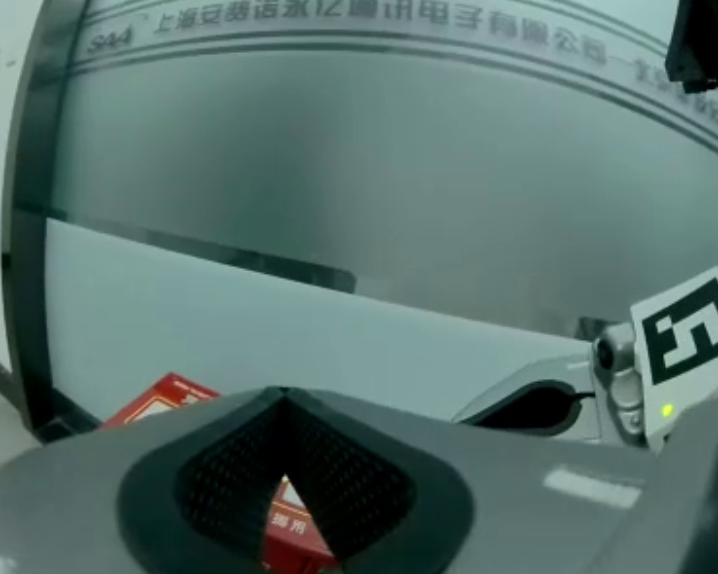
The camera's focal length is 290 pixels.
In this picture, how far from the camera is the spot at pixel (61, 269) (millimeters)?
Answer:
564 millimeters
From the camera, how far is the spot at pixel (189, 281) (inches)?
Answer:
21.1 inches
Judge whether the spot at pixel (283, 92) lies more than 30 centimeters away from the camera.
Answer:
yes
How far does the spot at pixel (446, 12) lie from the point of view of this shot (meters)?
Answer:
0.408 meters
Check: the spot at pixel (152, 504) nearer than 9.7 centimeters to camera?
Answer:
yes
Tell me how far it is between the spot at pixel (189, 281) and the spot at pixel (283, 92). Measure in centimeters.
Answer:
42.4 centimeters
